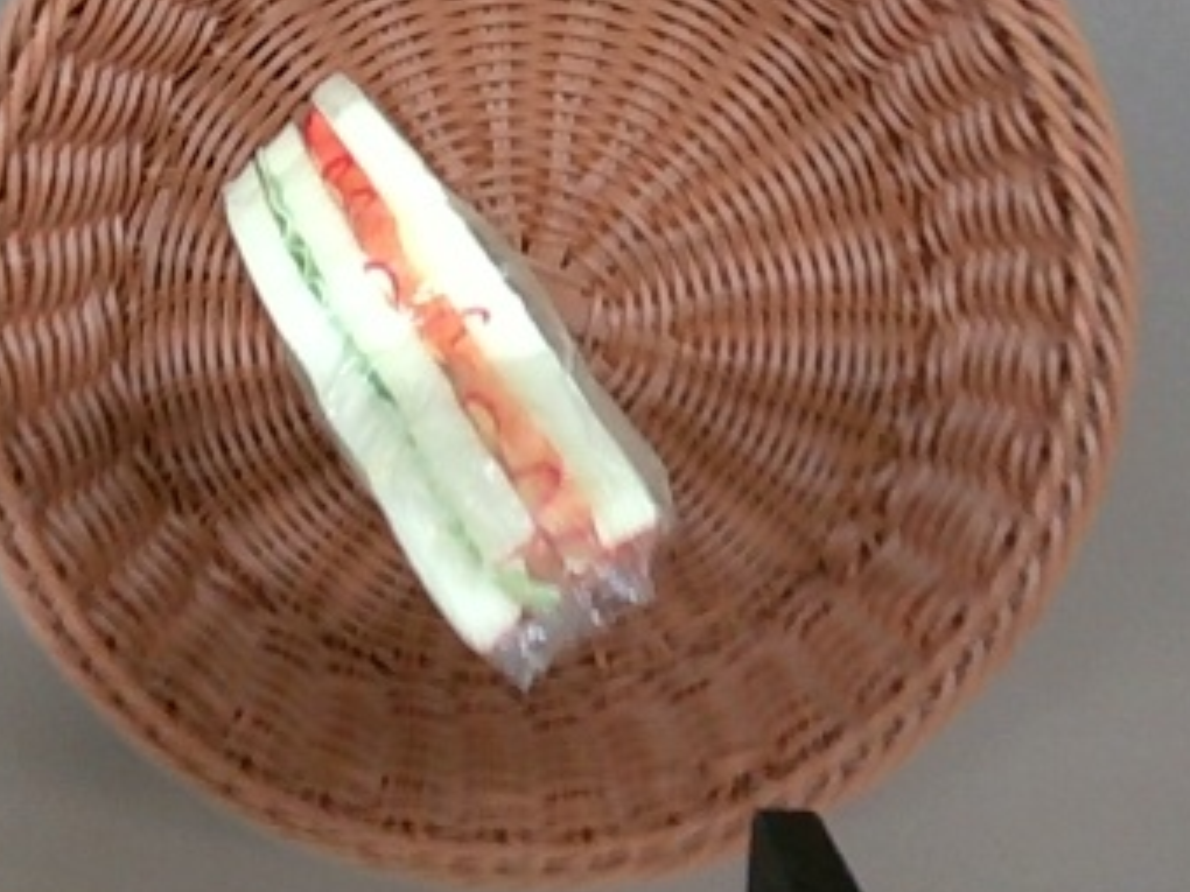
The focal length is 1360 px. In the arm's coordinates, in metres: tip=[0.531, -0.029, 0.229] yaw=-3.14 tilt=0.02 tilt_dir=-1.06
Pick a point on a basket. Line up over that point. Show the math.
Basket: pixel (873, 68)
Where the gripper would land: (403, 577)
Error right in the picture: about 0.119 m
Error up in the picture: about 0.107 m
Picture right, in the arm's axes = (cos(yaw), sin(yaw)) = (cos(-3.14), sin(-3.14)) = (-1.000, -0.002)
Picture up, in the arm's axes = (-sin(yaw), cos(yaw)) = (0.002, -1.000)
Move = error right * picture right + error up * picture up = 0.119 * (-1.000, -0.002) + 0.107 * (0.002, -1.000) = (-0.119, -0.107) m
Target = tip + move = (0.531, -0.029) + (-0.119, -0.107) = (0.412, -0.136) m
Distance to move = sqrt((-0.119)^2 + (-0.107)^2) = 0.160 m
Lined up already (within 0.02 m)? 0.160 >= 0.02, so no
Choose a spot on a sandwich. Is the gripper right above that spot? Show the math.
Sandwich: pixel (449, 372)
Where the gripper would land: (403, 577)
Error right in the picture: about 0.009 m
Error up in the picture: about 0.039 m
Picture right, in the arm's axes = (cos(yaw), sin(yaw)) = (cos(-3.14), sin(-3.14)) = (-1.000, -0.002)
Picture up, in the arm's axes = (-sin(yaw), cos(yaw)) = (0.002, -1.000)
Move = error right * picture right + error up * picture up = 0.009 * (-1.000, -0.002) + 0.039 * (0.002, -1.000) = (-0.009, -0.039) m
Target = tip + move = (0.531, -0.029) + (-0.009, -0.039) = (0.522, -0.068) m
Distance to move = sqrt((-0.009)^2 + (-0.039)^2) = 0.040 m
Lined up (within 0.02 m)? 0.040 >= 0.02, so no
